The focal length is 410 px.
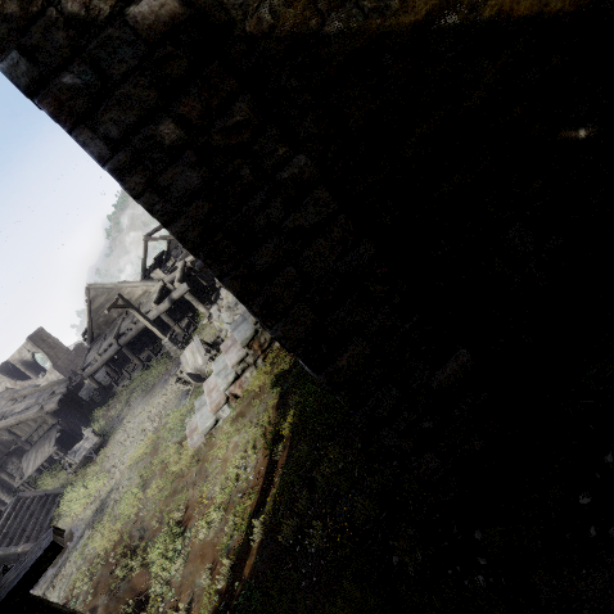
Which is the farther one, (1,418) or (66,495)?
(1,418)

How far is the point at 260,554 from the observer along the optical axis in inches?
303

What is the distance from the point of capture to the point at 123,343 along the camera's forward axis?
26619 millimetres

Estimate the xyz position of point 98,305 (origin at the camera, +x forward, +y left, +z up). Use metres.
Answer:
(28.20, 14.92, 0.05)

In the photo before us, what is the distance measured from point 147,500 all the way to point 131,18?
13.3 metres

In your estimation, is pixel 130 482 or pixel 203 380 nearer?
pixel 130 482

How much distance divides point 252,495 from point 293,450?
4.52 feet

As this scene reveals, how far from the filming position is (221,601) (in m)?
7.61

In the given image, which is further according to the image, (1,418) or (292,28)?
(1,418)

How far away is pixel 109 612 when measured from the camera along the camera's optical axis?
972 cm

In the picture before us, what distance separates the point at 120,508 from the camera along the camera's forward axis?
13329mm

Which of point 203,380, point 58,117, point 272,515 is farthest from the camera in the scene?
point 203,380

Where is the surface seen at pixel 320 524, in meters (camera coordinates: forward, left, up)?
(6.87, -0.20, -3.69)

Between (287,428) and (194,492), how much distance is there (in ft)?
14.4

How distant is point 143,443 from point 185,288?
10.7 m

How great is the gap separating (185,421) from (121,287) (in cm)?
1576

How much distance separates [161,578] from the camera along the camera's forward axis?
10.0 meters

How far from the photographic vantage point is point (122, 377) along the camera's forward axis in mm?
28860

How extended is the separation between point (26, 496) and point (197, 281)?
1612cm

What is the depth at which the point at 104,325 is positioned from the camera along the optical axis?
29.1 m

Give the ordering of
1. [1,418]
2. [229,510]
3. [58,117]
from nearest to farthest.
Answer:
1. [58,117]
2. [229,510]
3. [1,418]

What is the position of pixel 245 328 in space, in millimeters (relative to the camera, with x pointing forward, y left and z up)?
(13305, 2052, -737)

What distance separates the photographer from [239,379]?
42.6ft
